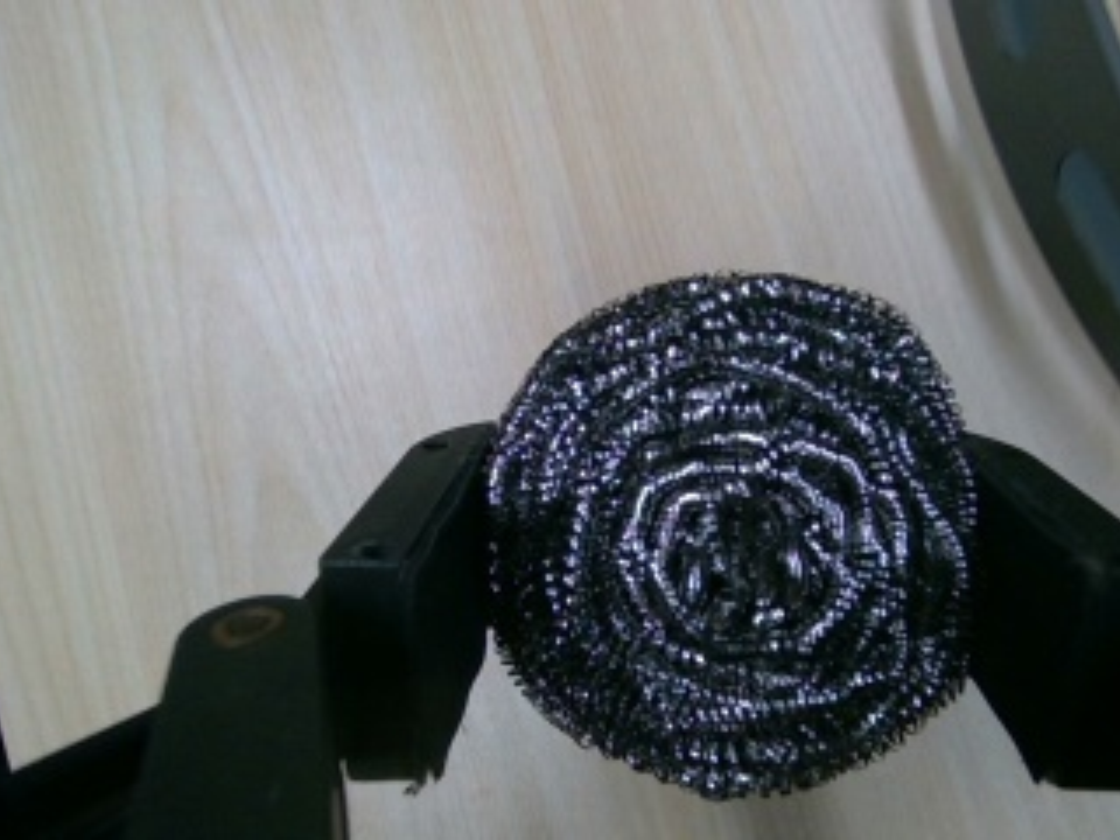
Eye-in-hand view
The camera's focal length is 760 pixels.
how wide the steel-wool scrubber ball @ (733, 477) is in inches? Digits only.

1.7

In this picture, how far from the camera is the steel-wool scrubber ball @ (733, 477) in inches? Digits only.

2.6

